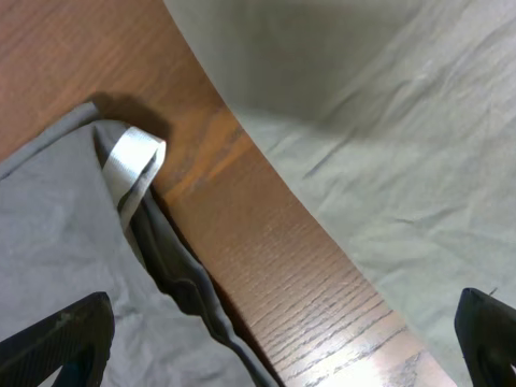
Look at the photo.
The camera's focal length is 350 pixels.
Operator: How far is the grey cloth @ x=34, y=246 from me, looking through this camera? Give it in mm.
Robot: 278
Operator: State whether the grey cloth @ x=34, y=246 appears left or right of the gripper.
Robot: left
